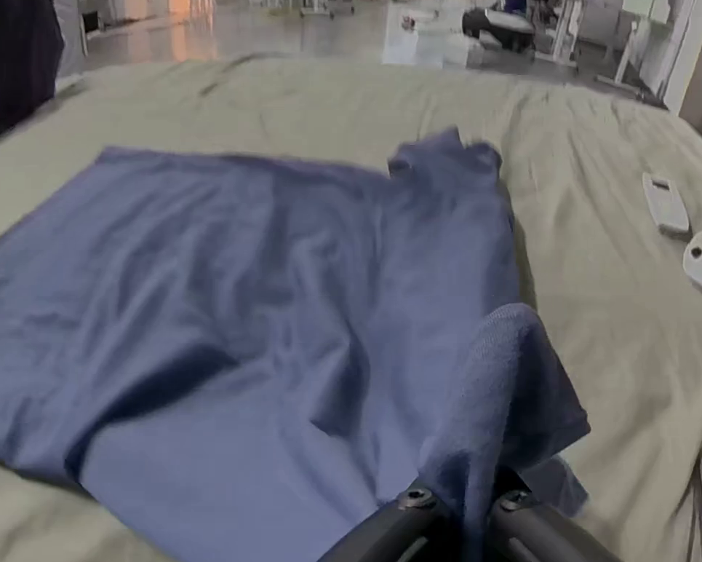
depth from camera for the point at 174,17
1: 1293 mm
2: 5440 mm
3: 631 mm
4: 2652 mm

2

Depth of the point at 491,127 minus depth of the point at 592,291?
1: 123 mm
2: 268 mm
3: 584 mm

2

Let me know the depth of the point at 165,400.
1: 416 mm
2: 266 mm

2

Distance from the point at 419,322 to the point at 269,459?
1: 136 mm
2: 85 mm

1

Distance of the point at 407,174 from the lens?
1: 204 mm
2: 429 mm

2

